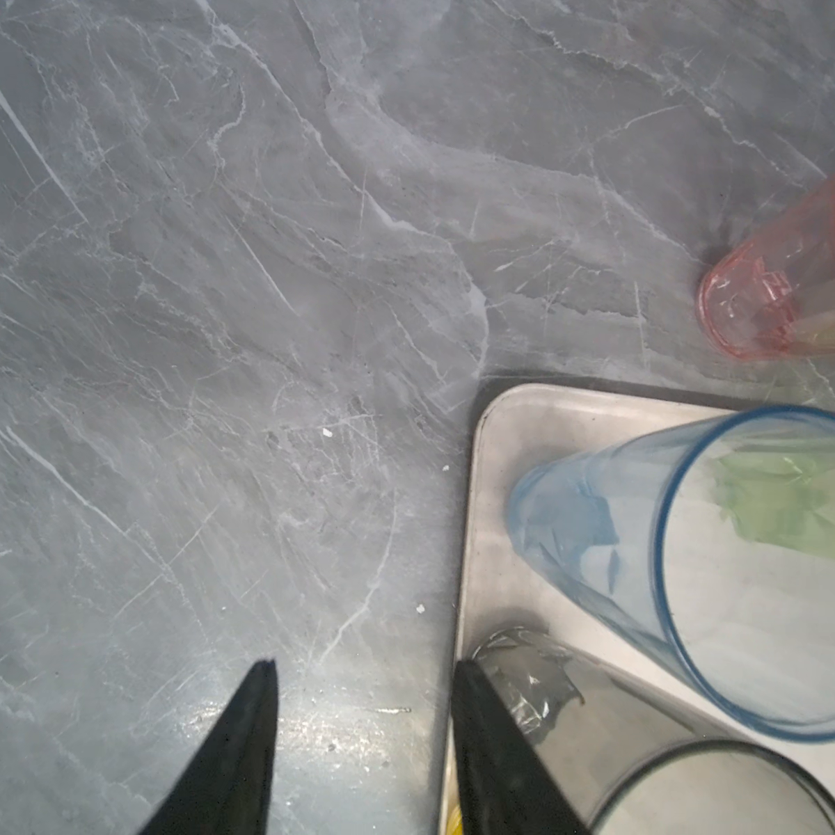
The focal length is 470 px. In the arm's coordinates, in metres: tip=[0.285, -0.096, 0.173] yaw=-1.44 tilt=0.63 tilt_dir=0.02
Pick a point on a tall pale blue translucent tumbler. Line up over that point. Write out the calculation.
Tall pale blue translucent tumbler: pixel (639, 514)
Spot straight below the gripper: (340, 571)
Gap right in the picture ~ 0.080 m
Gap up in the picture ~ 0.032 m
Picture right, in the arm's axes = (cos(yaw), sin(yaw)) = (cos(-1.44), sin(-1.44)) = (0.130, -0.991)
Picture up, in the arm's axes = (-sin(yaw), cos(yaw)) = (0.991, 0.130)
Move = gap right * picture right + gap up * picture up = 0.080 * (0.130, -0.991) + 0.032 * (0.991, 0.130) = (0.042, -0.075) m
Goal = tip + move = (0.285, -0.096) + (0.042, -0.075) = (0.327, -0.171) m
Length of the move = sqrt(0.042**2 + (-0.075)**2) = 0.086 m
Lined up to begin with (within 0.02 m)? 0.086 >= 0.02, so no
